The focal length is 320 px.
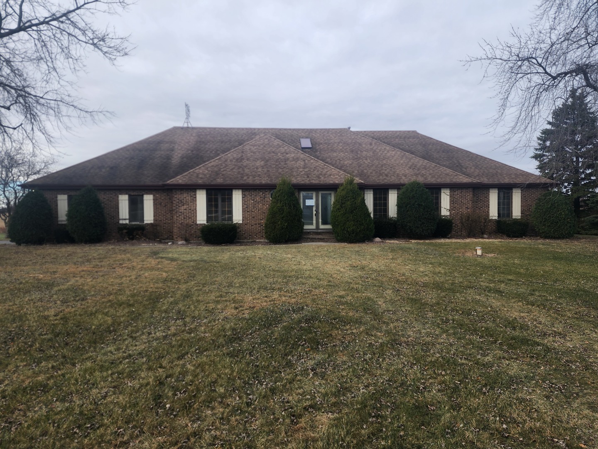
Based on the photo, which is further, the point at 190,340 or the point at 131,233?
the point at 131,233

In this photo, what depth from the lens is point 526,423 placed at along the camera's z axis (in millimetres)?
2617

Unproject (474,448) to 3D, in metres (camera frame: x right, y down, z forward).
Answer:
(1.30, 1.66, 2.36)

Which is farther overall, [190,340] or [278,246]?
[278,246]

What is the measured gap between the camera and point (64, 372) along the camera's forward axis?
337cm

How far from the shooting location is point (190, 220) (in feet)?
46.2

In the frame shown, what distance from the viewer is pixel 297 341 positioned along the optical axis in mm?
4059

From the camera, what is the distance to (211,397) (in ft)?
9.74

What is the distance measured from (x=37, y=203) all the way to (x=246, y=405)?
588 inches

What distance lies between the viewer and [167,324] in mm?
4574

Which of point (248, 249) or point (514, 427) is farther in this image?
point (248, 249)

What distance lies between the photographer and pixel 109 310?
507 cm

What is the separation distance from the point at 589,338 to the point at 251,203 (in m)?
11.8

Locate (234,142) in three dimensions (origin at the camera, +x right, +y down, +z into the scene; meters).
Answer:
(-3.85, -4.89, 18.88)

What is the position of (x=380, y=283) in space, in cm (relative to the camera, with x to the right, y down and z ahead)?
(175, 126, 680)

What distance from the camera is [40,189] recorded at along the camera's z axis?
582 inches

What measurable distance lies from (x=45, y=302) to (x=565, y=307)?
8.76 metres

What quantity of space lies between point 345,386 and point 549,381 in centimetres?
208

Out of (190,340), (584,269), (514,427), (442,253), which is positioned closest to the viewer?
(514,427)

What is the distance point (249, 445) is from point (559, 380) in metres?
3.15

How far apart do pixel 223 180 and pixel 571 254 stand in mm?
12768

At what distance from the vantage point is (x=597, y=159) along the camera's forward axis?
8.22m

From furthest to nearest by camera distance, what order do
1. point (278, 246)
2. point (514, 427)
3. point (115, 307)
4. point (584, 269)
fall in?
point (278, 246) > point (584, 269) > point (115, 307) > point (514, 427)
